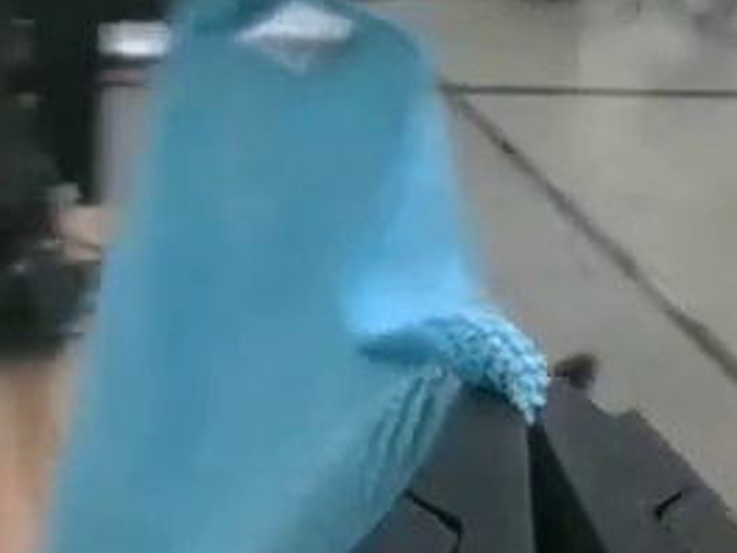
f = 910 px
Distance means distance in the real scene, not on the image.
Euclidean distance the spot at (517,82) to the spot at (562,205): 0.87 m.
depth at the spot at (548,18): 3.98 m.
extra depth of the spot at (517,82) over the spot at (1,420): 2.79 m.
